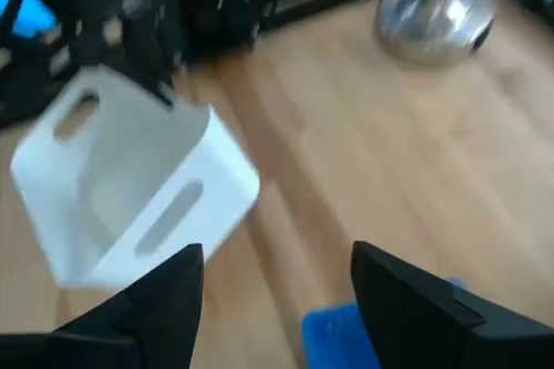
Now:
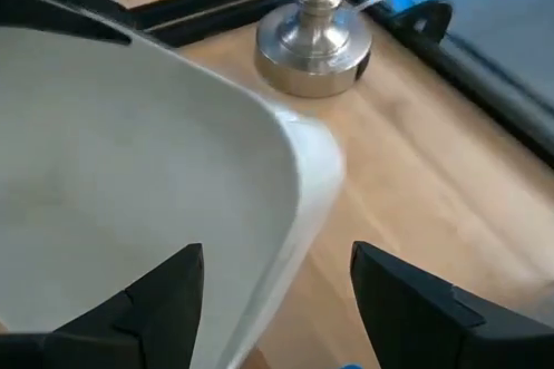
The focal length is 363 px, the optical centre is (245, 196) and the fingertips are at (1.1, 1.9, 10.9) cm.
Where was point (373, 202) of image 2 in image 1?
[480, 169]
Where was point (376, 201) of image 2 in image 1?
[482, 168]
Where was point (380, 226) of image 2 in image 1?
[484, 192]
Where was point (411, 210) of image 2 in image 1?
[519, 178]
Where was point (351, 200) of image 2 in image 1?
[457, 166]
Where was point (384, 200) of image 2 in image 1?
[491, 168]
